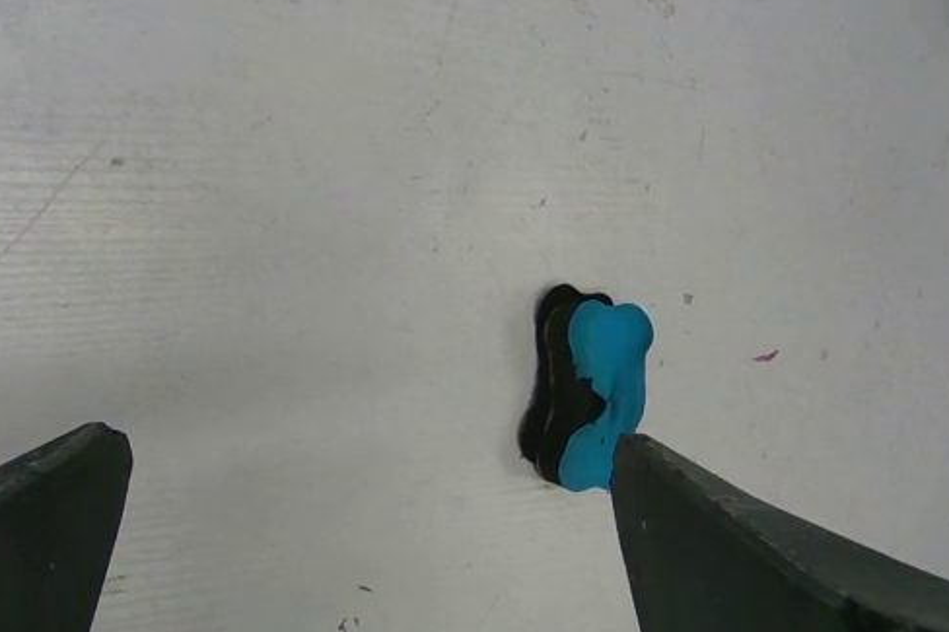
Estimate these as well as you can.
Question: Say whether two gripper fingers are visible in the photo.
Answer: Yes, two are visible

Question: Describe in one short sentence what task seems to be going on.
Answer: The gripper seems to be reaching to pick up the blue and black object.

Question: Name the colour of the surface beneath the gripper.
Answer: Whitish grey

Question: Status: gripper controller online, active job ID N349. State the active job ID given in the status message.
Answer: The active job ID is N349.

Question: Give me the fingertip distance to the eraser at column 590, row 391. In cm, please. Return JSON.
Answer: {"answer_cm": 18.4}

